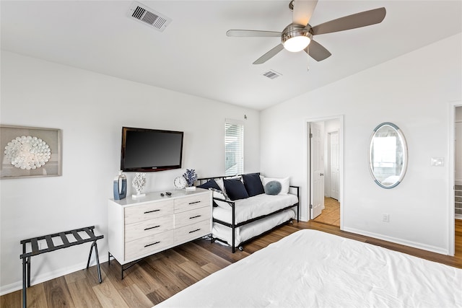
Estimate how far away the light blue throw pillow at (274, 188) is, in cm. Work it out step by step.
Endpoints: (264, 187), (281, 187)
Actual span ≈ 35.8 cm
Span in pixels = 281 − 264 = 17 px
Focal length ≈ 220 px
Distance = focal length × actual span / span in pixels = 220 × 35.8 / 17 = 463.3 cm
